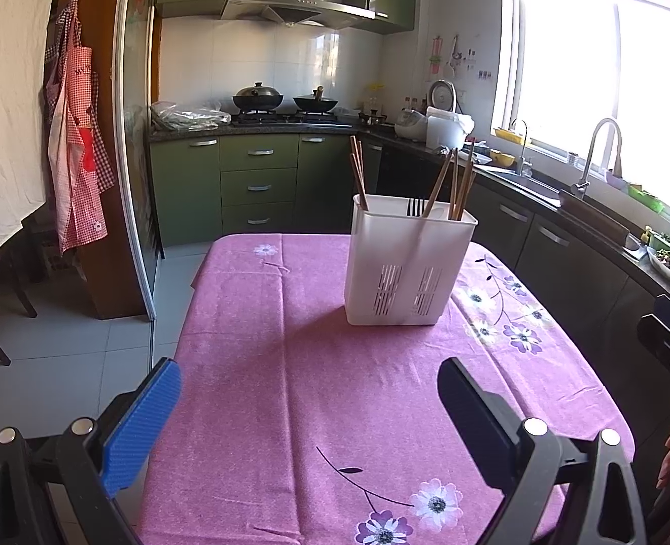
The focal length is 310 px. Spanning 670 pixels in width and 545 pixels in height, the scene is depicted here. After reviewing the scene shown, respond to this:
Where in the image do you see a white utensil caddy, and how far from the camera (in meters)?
(406, 267), 0.356 meters

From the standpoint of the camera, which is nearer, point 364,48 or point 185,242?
point 185,242

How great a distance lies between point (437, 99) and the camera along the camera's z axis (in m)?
1.642

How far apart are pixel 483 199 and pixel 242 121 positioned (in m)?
1.457

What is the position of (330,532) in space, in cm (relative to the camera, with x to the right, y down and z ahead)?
(0.2, 20.5, 18.4)

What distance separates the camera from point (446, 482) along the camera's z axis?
22.6 centimetres

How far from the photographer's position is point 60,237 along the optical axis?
2.638 ft

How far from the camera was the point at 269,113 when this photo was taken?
1.859 metres

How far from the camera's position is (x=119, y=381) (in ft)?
3.233

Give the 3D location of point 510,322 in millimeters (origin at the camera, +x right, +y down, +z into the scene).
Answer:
(285, 79, 441)

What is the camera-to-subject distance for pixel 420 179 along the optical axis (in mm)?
1426

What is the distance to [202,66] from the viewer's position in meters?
1.655

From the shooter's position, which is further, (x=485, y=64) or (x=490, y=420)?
(x=485, y=64)

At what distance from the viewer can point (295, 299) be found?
438mm

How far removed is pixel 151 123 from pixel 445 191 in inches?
63.79

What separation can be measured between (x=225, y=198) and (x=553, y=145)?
6.337 feet

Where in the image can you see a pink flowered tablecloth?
(291, 389)

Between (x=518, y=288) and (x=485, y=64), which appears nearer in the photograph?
(x=518, y=288)

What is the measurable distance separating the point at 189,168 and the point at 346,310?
61.10 inches
